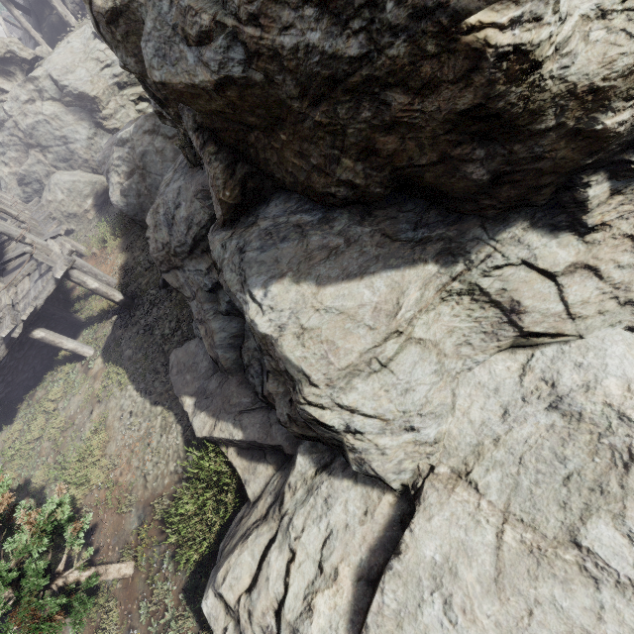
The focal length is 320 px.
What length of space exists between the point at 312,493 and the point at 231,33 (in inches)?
203

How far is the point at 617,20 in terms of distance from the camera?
7.32 ft

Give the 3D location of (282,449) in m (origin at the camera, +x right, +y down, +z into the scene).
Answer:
(-0.57, 2.20, 5.28)

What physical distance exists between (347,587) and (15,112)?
25.3 meters

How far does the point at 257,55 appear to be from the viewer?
2.77 m

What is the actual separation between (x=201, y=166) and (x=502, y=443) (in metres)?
6.71

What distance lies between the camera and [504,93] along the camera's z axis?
228 centimetres

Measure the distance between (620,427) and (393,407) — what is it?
2087mm

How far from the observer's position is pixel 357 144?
3199mm

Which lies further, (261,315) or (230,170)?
(230,170)

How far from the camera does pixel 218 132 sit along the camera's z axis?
4.19 meters

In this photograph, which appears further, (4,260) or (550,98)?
(4,260)

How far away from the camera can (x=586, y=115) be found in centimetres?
252

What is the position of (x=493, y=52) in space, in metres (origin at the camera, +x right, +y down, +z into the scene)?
(1.15, -1.73, 2.07)

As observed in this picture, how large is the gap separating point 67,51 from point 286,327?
22546 millimetres

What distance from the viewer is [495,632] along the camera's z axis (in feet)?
9.05

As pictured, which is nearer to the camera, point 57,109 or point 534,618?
point 534,618

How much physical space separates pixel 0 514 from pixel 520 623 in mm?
7104

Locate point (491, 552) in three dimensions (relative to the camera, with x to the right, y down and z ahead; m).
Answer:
(1.67, 2.24, 3.02)

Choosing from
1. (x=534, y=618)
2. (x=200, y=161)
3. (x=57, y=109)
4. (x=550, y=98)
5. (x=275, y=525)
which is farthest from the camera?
(x=57, y=109)

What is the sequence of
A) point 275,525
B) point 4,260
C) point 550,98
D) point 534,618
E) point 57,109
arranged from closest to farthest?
point 550,98
point 534,618
point 275,525
point 4,260
point 57,109

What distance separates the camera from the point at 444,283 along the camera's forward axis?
152 inches

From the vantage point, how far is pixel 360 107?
2865 millimetres
